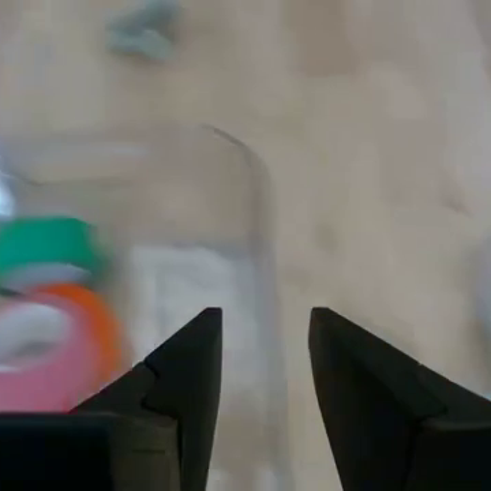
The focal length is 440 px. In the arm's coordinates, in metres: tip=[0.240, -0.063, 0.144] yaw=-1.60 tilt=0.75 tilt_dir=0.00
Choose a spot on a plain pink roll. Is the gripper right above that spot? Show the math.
Plain pink roll: at (33, 333)
Where the gripper would land: (251, 388)
Offset right in the image ≈ -0.109 m
Offset up in the image ≈ 0.022 m
Image right, in the arm's axes = (cos(yaw), sin(yaw)) = (cos(-1.60), sin(-1.60)) = (-0.029, -1.000)
Image up, in the arm's axes = (-sin(yaw), cos(yaw)) = (1.000, -0.029)
Move = offset right × image right + offset up × image up = -0.109 × (-0.029, -1.000) + 0.022 × (1.000, -0.029) = (0.025, 0.108) m
Target = tip + move = (0.240, -0.063) + (0.025, 0.108) = (0.265, 0.045) m
Distance to move = √(0.025² + 0.108²) = 0.111 m
Lined up (within 0.02 m)? 0.111 ≥ 0.02, so no
